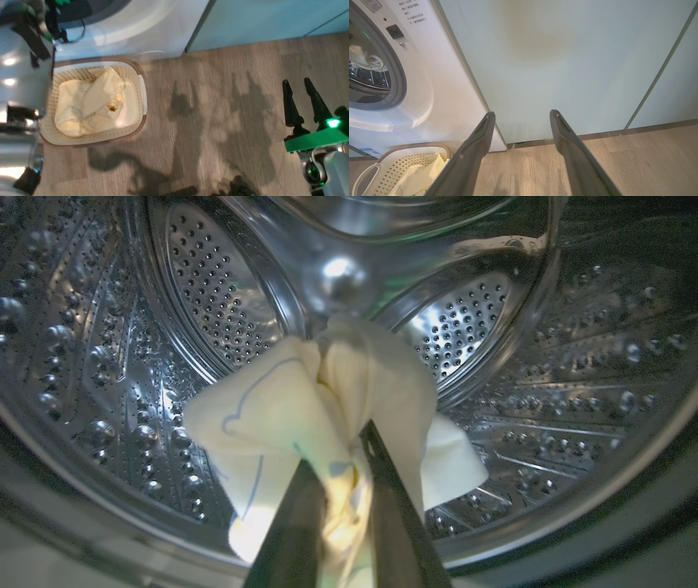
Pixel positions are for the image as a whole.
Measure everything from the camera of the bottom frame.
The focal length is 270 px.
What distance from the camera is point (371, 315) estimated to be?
1.110ft

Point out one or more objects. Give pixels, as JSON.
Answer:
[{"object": "drum", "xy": [218, 294]}]

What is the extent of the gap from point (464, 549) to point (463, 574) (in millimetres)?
14

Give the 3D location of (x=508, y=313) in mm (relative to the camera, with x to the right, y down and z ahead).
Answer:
(182, -83, 301)

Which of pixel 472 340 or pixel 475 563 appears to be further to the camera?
pixel 472 340

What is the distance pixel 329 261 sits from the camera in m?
0.314

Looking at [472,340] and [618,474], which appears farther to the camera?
[472,340]

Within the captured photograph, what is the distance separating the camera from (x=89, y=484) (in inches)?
6.32

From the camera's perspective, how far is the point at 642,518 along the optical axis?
0.329 feet

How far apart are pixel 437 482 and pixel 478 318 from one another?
0.246 metres

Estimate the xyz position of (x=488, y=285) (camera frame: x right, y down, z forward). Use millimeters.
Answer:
(162, -117, 305)

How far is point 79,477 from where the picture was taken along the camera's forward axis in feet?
0.517

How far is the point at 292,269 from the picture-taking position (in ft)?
1.051

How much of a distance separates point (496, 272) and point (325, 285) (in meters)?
0.197

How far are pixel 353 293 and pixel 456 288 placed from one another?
0.408 ft

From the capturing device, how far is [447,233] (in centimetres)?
28.9

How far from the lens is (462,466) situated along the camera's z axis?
0.479ft
